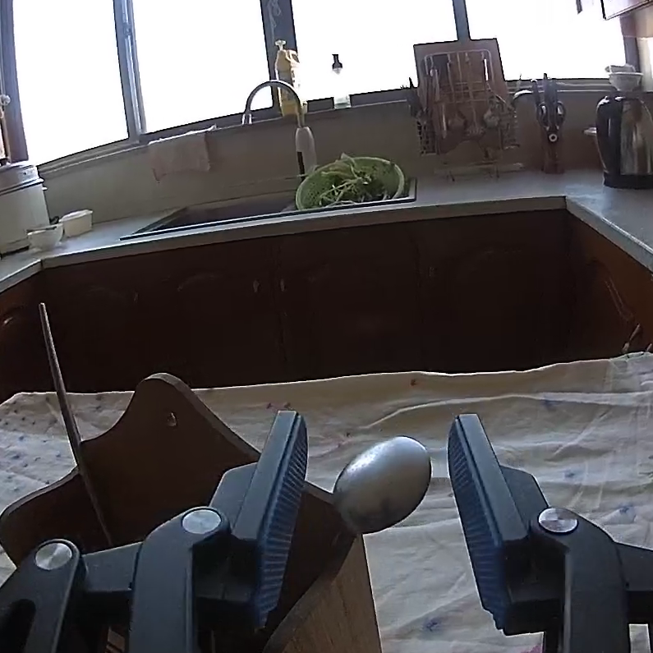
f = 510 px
In the horizontal range covered by the rice cooker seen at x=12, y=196 and the kettle, is the rice cooker at the left or right end? Answer: left
If the image is given a quarter turn clockwise, would the rice cooker end up below or above the kettle? Answer: above
